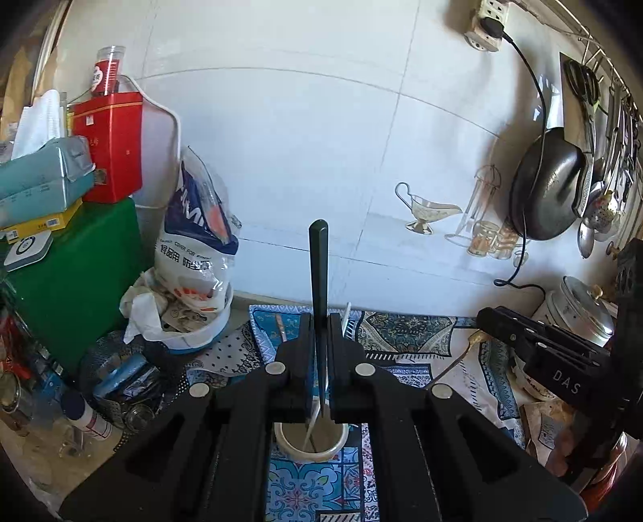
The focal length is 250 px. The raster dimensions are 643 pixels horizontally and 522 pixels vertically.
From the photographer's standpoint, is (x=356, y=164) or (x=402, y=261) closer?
(x=356, y=164)

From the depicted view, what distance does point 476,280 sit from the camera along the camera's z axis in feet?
1.502

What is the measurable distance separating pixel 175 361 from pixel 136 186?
0.317 meters

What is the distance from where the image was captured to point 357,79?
0.276 meters

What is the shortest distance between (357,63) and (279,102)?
12.6 cm

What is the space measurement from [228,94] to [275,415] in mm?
390

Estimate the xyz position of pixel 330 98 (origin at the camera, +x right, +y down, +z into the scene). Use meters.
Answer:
(0.012, -0.226, 0.295)

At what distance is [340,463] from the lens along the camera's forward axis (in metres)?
0.279

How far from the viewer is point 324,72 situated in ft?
0.896

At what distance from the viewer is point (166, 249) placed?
0.325 meters

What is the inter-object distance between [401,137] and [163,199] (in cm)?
42.0

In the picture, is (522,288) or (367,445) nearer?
(367,445)

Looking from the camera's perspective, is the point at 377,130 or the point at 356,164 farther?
the point at 356,164

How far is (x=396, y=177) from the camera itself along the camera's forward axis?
0.356 metres

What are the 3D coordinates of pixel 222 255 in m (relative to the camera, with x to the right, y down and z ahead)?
(-0.143, -0.004, 0.335)

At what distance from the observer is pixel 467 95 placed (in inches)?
10.55

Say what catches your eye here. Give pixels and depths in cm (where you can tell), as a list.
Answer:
- thin black stick (318, 273)
- white cup (313, 444): 27.7 cm
- black wok (547, 184)
- green box (72, 281)
- plastic bag (196, 271): 32.5 cm
- white stick (346, 317)

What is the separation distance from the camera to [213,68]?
0.262m
